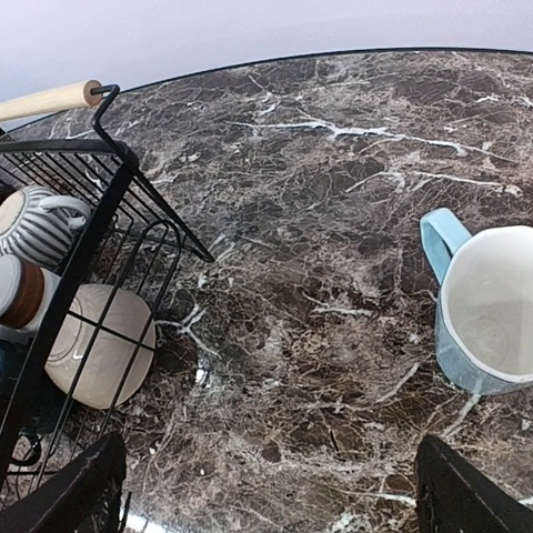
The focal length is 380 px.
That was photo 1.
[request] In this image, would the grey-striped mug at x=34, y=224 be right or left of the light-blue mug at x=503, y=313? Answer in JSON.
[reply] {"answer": "left"}
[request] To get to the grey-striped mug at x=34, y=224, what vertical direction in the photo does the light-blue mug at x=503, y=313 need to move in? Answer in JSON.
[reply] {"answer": "up"}
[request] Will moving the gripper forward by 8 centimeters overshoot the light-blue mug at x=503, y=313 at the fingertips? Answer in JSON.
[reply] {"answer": false}
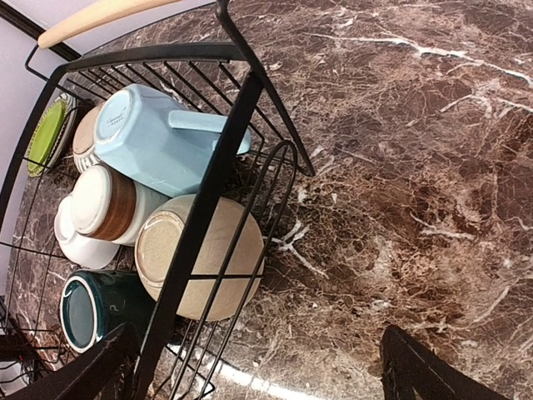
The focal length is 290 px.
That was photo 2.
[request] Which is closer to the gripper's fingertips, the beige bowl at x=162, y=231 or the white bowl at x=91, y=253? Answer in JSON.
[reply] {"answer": "beige bowl"}
